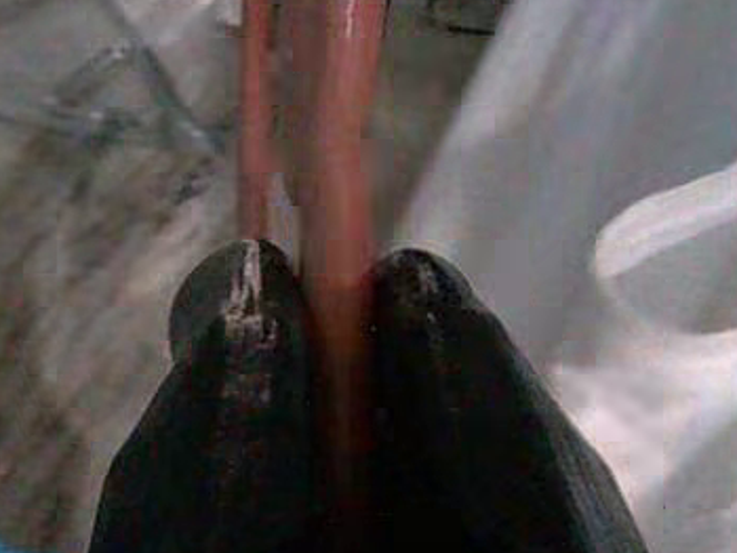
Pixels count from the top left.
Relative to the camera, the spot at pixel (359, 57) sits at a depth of 0.08 m.
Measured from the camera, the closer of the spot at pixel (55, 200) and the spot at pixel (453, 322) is the spot at pixel (453, 322).
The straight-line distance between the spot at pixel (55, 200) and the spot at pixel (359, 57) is 0.99 m.
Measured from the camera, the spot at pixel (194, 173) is 1.04 m away.
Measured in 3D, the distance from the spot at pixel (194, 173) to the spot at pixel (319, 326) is 1.00 m.
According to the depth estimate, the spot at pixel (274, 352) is 0.07 m from the camera.
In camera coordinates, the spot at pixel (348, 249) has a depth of 0.08 m.
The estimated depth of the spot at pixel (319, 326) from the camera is 0.08 m.
